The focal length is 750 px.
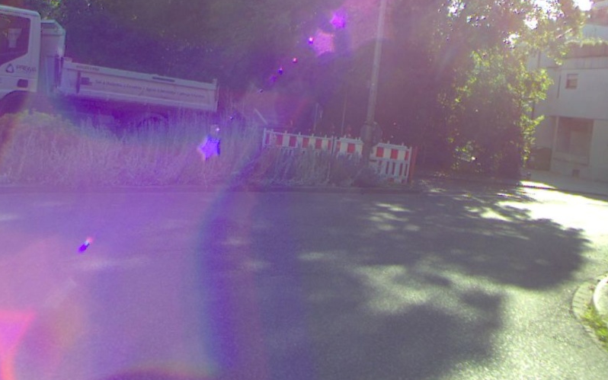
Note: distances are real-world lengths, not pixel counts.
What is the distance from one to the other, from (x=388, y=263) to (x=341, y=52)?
17883 millimetres

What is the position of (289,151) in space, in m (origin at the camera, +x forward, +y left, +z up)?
(16.39, 0.33, 0.81)

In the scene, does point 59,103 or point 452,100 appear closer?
point 59,103

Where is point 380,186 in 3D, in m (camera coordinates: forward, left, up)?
(18.20, -1.79, 0.12)

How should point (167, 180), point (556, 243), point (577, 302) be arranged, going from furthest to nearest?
point (556, 243) → point (167, 180) → point (577, 302)

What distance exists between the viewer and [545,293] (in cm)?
873

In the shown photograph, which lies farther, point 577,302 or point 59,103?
point 59,103

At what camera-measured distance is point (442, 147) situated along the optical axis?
31980mm

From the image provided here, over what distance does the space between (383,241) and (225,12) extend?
51.8 ft

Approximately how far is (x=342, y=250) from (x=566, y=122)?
41.6 m

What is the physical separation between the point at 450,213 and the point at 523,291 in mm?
7525

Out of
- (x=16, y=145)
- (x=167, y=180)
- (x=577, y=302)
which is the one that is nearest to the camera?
(x=577, y=302)

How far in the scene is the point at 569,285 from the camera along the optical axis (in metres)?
9.61

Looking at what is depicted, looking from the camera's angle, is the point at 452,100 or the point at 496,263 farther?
the point at 452,100

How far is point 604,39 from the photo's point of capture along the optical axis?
49.8 meters

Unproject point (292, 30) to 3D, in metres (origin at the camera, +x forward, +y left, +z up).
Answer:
(24.34, 0.37, 5.03)

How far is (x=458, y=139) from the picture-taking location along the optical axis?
3299cm

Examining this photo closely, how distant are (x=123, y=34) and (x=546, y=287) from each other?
19.8m

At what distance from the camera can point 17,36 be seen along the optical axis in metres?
15.1

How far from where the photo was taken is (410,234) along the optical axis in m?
11.8

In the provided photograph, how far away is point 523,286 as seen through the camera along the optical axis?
354 inches

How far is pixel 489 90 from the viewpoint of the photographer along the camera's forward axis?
29.6 metres

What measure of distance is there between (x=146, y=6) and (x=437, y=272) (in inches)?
860
